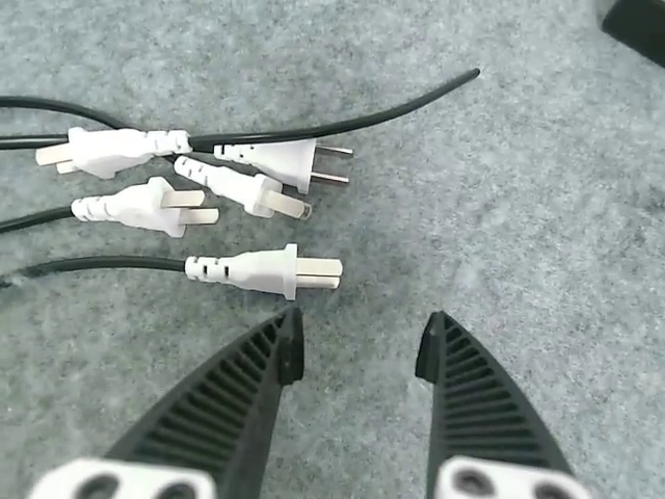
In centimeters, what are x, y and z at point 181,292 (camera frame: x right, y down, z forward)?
(-6.0, 1.6, 17.4)

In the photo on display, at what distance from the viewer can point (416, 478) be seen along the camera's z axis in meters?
0.160

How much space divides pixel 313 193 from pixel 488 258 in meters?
0.074

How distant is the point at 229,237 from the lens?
0.594ft

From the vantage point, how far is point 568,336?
177mm

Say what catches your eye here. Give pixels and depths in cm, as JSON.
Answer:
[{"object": "plugs", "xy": [265, 272], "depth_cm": 15.6}]

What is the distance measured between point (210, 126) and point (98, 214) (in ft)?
0.184

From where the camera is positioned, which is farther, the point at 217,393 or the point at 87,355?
the point at 87,355

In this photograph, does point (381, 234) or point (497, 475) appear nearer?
point (497, 475)

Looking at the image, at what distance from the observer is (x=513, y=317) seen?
0.178 metres

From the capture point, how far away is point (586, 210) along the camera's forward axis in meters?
0.192

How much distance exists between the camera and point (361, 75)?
205 millimetres

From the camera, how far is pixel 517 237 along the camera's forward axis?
188mm

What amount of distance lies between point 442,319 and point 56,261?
14.1 cm

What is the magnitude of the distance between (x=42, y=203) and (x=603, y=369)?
0.221 meters

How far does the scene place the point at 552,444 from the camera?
0.084m

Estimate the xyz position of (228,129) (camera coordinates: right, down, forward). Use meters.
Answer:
(-0.048, -0.050, 0.194)

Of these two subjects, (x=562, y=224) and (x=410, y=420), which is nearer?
(x=410, y=420)
